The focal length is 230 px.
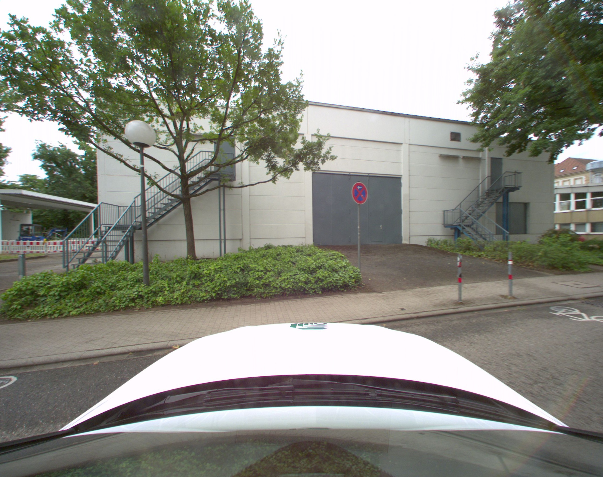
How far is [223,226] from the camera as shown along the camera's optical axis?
437 inches

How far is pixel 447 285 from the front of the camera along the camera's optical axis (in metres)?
6.08

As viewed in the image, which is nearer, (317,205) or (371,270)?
(371,270)

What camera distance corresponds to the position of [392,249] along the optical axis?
1130cm

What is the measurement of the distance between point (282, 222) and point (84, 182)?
3163cm

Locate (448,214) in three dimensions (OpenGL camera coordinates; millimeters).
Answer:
(9398, 1498, -14859)

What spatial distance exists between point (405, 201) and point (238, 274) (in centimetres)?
1218

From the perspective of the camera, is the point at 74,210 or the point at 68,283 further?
the point at 74,210

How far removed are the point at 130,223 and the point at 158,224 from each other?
3.79ft

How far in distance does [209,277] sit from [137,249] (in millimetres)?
7862

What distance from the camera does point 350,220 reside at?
13.4 meters

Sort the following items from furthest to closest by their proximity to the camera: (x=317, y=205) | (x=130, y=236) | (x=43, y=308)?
(x=317, y=205), (x=130, y=236), (x=43, y=308)

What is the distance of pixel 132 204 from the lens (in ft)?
34.9

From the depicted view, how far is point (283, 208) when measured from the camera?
1243 centimetres

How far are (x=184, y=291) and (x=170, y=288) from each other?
1.67ft

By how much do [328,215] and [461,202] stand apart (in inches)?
374

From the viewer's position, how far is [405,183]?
1409 centimetres

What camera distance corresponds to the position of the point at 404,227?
14152mm

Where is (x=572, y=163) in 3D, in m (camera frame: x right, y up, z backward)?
(81.66, 22.16, -68.96)

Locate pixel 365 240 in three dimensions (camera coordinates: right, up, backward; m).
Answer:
(3.64, -0.21, -13.66)

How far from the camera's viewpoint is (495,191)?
1559cm

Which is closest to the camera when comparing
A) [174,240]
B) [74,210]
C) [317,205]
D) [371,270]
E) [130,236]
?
[371,270]

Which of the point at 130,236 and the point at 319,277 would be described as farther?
the point at 130,236
